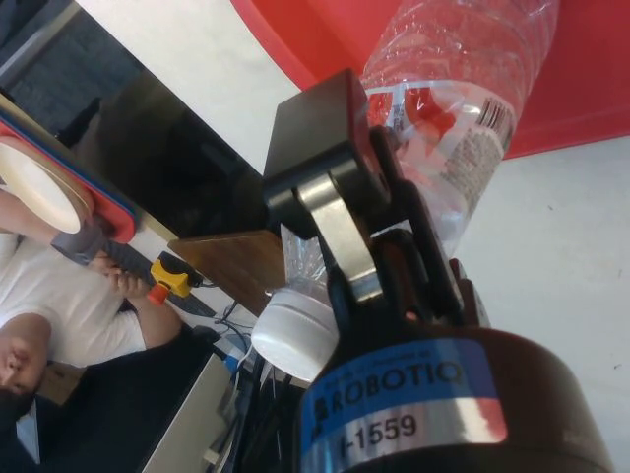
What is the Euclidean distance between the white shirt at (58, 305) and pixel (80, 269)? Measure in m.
About 0.106 metres apart.

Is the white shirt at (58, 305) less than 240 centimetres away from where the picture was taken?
yep

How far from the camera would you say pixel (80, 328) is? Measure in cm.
Roughly 156.7 centimetres.

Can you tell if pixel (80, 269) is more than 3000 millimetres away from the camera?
nope

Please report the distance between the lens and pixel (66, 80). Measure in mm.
Roughly 2552 millimetres.

